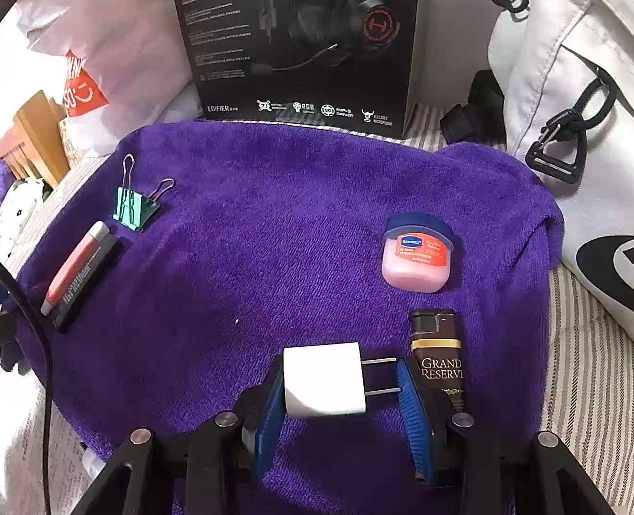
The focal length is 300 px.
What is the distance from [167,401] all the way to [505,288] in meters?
0.177

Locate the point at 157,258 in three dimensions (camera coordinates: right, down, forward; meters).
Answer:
(-0.103, -0.002, 0.170)

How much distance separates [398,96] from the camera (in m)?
0.197

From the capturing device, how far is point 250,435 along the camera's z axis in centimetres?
6.7

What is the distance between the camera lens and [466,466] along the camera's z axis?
0.162 ft

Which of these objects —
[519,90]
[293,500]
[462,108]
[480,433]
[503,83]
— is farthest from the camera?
[462,108]

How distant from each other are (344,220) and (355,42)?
0.137 m

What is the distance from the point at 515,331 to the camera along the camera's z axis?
10.3 centimetres

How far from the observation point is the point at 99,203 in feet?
0.663

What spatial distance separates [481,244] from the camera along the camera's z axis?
5.62 inches

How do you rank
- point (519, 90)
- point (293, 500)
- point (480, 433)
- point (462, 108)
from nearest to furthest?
point (480, 433), point (293, 500), point (519, 90), point (462, 108)

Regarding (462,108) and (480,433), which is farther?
(462,108)

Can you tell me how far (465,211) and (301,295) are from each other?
101 millimetres

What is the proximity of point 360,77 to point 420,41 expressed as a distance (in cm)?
5.8

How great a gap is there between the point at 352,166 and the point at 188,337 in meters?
0.134

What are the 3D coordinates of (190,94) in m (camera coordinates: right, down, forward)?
(-0.141, -0.180, 0.265)

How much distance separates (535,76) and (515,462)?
0.171 metres

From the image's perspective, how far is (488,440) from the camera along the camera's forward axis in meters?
0.056

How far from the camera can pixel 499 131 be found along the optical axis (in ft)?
0.689

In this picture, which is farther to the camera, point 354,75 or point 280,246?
point 354,75

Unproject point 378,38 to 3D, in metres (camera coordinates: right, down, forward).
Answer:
(0.038, -0.158, 0.164)

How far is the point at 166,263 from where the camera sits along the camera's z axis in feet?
0.547
